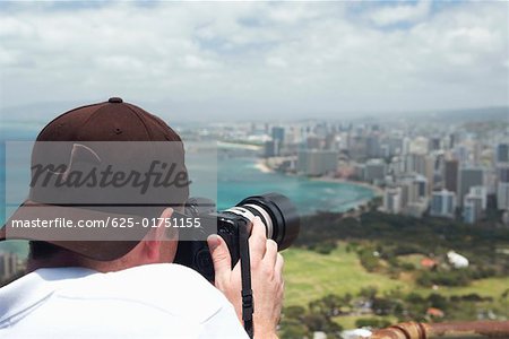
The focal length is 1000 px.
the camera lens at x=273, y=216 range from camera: 1.24 meters
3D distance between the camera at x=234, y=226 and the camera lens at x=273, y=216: 0.14 meters
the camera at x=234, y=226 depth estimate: 1.10 meters
